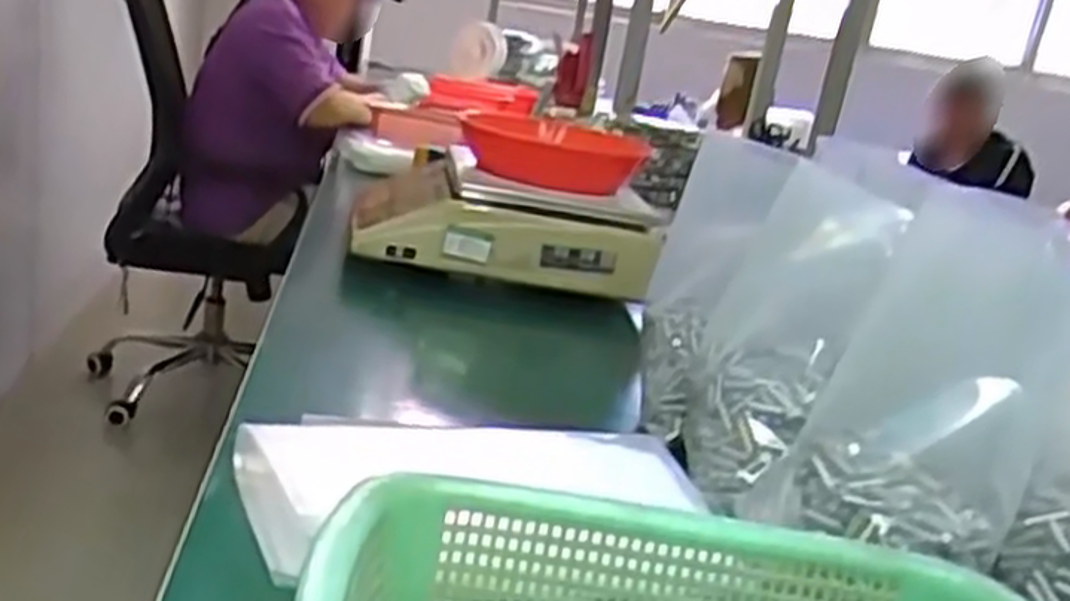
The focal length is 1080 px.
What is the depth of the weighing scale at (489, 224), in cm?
128.8
